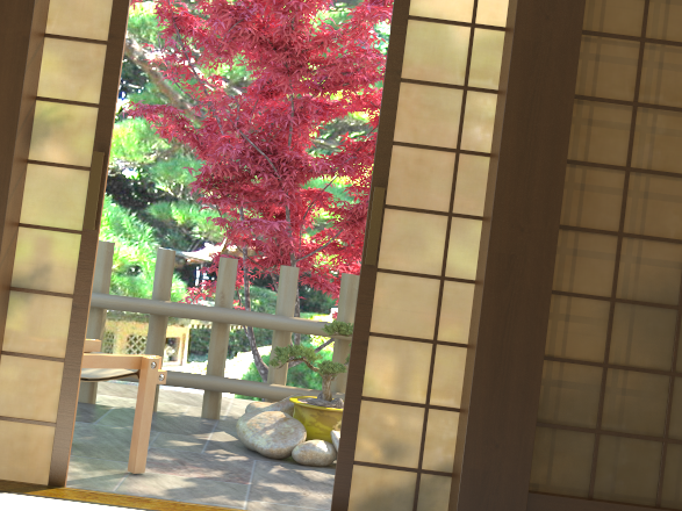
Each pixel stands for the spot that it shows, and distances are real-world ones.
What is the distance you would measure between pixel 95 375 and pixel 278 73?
2.60 m

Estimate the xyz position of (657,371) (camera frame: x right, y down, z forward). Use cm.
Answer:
(119, 43, 395)

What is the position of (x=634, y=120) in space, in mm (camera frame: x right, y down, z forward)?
(1118, -517, 3949)

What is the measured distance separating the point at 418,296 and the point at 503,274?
366 mm

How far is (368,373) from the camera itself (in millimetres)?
4024

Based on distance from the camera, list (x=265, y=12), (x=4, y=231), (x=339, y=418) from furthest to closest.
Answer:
(x=265, y=12) > (x=339, y=418) > (x=4, y=231)

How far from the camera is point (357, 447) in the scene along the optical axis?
4022mm

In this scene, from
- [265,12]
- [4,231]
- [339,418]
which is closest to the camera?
[4,231]

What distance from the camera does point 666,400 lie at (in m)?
3.96

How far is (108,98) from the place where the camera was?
13.0 feet

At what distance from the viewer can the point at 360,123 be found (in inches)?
404

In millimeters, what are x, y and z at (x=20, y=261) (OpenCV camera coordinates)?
(-1249, 25, 3972)

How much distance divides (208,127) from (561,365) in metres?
4.62

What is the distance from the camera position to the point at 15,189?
12.6 ft

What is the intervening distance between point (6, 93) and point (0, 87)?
1.2 inches

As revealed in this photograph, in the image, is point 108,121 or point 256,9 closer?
point 108,121

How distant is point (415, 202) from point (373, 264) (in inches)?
11.7

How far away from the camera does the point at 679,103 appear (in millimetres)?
3959

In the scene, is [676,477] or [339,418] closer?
[676,477]

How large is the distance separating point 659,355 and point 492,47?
4.42ft

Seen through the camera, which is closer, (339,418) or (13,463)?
(13,463)

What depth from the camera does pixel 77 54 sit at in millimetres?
3980

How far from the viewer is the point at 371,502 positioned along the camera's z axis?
4024 mm
